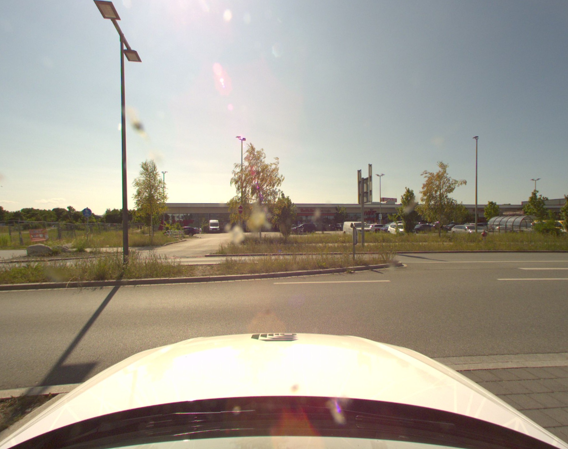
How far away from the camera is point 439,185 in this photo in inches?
906

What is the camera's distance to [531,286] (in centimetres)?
693

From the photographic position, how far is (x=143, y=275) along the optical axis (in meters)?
7.11

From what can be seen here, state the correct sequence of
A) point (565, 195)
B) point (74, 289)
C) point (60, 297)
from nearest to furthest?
point (60, 297) → point (74, 289) → point (565, 195)

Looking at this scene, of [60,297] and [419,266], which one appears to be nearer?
[60,297]

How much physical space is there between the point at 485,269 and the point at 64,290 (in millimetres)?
11862

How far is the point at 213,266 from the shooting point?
8.97 m

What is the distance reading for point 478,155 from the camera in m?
29.7

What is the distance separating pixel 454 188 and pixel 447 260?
545 inches

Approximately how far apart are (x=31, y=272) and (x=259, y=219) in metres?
14.8

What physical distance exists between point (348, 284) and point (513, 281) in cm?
434

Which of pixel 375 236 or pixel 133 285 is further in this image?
pixel 375 236

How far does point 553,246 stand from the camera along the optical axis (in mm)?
15930

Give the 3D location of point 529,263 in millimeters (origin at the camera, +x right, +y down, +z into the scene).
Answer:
(8923, 1411, 10574)

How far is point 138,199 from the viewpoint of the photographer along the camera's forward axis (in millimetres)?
21112

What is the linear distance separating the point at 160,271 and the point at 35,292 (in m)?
2.75

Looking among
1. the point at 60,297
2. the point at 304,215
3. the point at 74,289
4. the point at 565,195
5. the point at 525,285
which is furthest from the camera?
the point at 304,215

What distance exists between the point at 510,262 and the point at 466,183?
1384cm

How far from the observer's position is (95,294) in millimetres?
5929

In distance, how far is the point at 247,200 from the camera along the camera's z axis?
23.3 meters

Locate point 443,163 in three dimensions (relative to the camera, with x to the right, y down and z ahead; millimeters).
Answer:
(12961, -4879, 23448)

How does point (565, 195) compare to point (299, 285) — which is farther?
point (565, 195)

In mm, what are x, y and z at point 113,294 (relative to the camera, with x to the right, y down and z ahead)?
(-3756, 1514, 5849)
